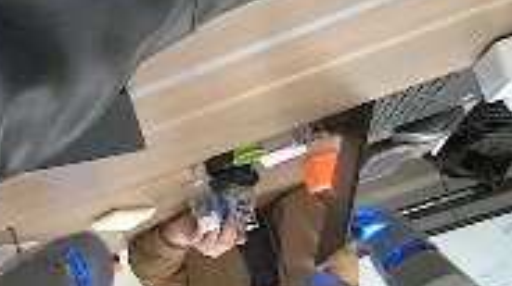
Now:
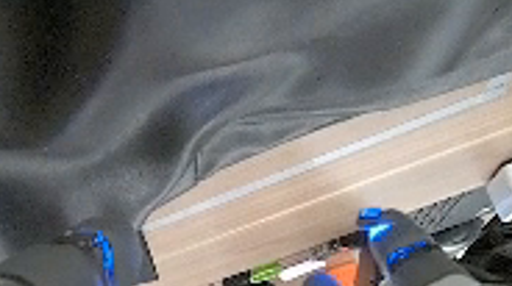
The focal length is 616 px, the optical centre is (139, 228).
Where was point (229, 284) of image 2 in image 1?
[212, 166]
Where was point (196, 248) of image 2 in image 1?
[182, 122]
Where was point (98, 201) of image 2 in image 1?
[97, 32]
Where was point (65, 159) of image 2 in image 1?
out of view
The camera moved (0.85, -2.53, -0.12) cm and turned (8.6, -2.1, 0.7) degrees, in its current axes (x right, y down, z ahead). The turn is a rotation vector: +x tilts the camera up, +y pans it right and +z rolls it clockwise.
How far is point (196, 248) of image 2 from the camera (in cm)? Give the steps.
Match in image 1: (182, 122)
Lens distortion: small, but non-square pixels can throw off triangulation
Estimated depth: about 62.6 cm
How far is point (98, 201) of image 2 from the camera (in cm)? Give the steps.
Match in image 1: (97, 32)
Lens distortion: small, but non-square pixels can throw off triangulation
Estimated depth: about 25.5 cm
